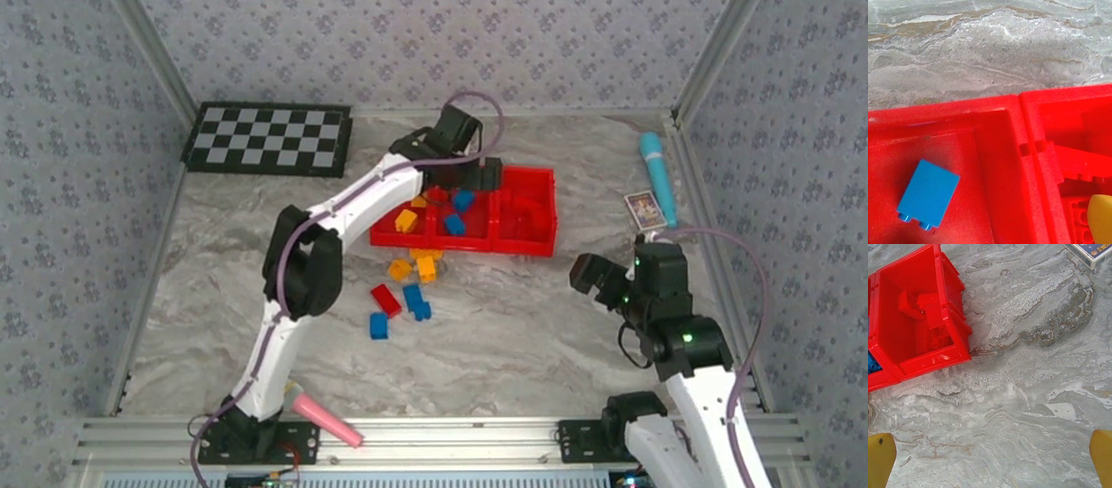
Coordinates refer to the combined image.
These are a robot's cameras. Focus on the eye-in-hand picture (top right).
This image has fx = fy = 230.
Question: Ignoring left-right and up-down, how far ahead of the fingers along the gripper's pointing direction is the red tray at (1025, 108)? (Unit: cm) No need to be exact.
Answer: 6

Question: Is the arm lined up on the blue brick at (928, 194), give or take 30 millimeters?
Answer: no

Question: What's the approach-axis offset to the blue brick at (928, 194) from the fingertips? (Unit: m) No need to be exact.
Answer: 0.05

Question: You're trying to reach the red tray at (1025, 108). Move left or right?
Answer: right

